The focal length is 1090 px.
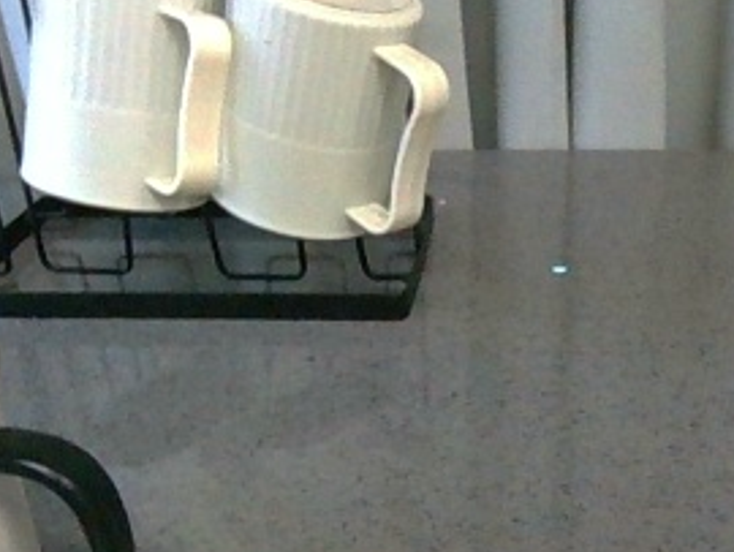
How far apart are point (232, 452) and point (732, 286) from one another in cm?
25.9

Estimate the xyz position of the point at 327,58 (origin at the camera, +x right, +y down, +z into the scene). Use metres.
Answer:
(-0.014, -0.083, 0.431)

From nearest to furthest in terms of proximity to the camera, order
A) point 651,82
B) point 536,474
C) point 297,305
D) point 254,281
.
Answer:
1. point 536,474
2. point 297,305
3. point 254,281
4. point 651,82

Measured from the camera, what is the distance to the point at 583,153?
717mm

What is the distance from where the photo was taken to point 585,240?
1.906 ft

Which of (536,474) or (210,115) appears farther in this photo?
(210,115)

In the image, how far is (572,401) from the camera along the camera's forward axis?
42.9cm

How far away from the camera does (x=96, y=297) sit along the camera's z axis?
52.9 cm

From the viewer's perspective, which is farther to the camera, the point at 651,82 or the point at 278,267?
the point at 651,82

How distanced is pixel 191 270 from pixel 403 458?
206 mm

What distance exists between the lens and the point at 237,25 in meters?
0.44

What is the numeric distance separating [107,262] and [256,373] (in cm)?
15.6

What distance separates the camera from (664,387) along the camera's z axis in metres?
0.43

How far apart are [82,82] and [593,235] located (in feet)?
0.90

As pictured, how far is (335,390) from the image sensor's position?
1.474 ft

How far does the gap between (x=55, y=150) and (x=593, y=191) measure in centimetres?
31.3

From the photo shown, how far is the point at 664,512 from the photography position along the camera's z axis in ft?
1.17

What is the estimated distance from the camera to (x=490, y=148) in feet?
2.43

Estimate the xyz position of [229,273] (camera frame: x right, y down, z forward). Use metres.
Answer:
(-0.067, 0.000, 0.554)

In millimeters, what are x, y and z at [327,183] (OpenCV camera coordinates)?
(-15, -37, 457)

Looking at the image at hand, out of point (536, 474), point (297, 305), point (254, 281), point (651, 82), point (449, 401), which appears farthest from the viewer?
point (651, 82)

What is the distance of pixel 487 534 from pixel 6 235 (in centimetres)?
36.1
